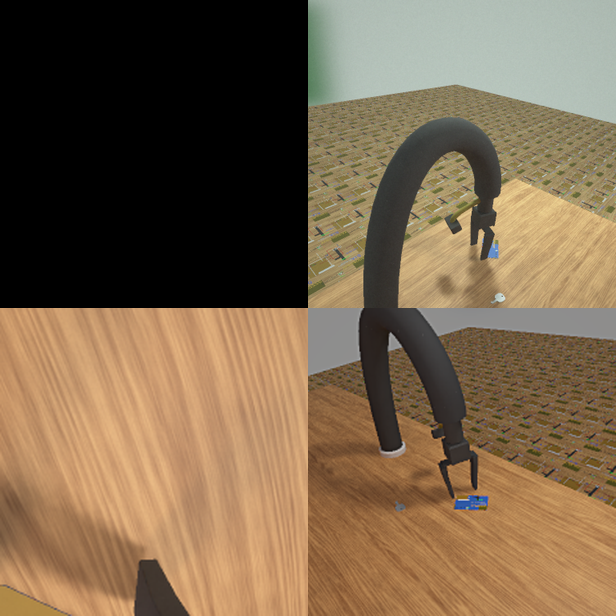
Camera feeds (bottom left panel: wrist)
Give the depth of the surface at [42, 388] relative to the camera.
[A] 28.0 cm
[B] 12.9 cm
B
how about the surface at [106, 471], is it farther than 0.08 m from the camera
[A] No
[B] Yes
B
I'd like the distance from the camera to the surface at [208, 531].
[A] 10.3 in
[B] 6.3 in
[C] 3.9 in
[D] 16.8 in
B
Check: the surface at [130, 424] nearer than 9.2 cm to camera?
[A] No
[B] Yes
A
